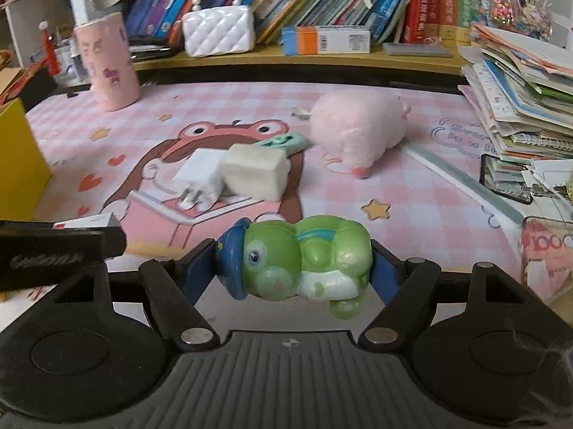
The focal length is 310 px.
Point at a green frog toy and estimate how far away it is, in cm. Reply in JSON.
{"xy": [319, 258], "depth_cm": 12.2}
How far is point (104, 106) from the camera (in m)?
0.474
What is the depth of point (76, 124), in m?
0.459
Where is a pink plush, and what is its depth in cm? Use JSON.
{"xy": [357, 123], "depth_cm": 27.7}
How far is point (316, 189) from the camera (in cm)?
29.6
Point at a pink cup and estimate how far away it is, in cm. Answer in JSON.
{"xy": [102, 38], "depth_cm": 40.8}
